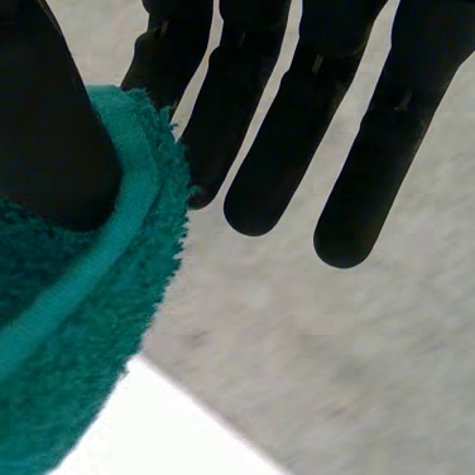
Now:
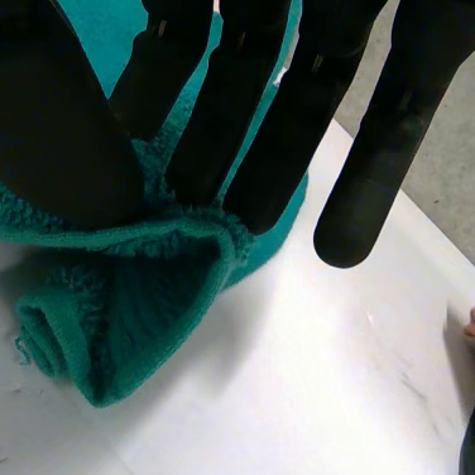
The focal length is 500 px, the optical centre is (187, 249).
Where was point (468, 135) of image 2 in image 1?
[296, 399]
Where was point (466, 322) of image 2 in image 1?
out of view
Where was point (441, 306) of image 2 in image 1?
out of view
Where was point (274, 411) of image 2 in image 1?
out of view
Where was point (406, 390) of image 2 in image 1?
out of view
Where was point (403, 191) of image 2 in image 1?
[259, 450]
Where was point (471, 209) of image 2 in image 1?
[316, 459]
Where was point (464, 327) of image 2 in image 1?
out of view
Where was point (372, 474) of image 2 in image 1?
out of view
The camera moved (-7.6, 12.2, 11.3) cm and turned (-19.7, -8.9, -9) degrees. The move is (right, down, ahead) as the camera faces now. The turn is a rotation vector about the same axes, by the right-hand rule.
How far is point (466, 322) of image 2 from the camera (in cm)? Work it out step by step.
In image 1: out of view, so can't triangulate
Depth by eye ≈ 36.4 cm
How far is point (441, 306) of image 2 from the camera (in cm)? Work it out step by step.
In image 1: out of view, so can't triangulate
Depth by eye ≈ 35.3 cm
